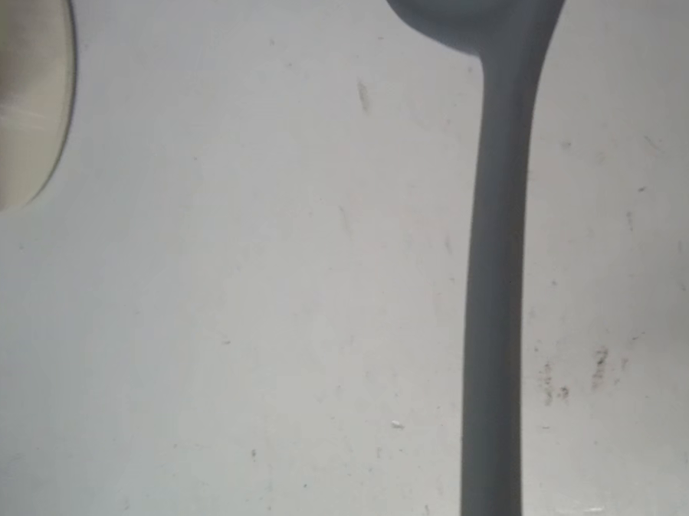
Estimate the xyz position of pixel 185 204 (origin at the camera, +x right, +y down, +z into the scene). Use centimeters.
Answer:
(-6.6, -2.0, 24.5)

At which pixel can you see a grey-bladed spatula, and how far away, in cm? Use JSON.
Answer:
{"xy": [493, 326], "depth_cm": 7.5}

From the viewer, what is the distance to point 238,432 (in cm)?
22.6

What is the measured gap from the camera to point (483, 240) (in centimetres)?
8.1

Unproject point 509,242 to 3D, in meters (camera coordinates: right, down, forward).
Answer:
(0.027, -0.002, 0.079)

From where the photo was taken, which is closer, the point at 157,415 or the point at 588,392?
the point at 588,392

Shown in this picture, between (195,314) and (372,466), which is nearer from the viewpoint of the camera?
(372,466)

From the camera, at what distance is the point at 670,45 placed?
13.5 cm

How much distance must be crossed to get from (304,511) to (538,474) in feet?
0.326

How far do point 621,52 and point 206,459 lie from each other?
0.219m

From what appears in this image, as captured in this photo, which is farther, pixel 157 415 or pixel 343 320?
pixel 157 415

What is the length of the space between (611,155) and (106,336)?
0.242 metres

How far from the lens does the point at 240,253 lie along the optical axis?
0.227 m

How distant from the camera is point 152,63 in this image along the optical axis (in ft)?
0.846

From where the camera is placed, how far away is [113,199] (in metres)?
0.273

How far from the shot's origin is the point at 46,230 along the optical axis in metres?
0.302

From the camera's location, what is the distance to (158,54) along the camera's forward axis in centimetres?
25.6

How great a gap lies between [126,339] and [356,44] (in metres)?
0.169
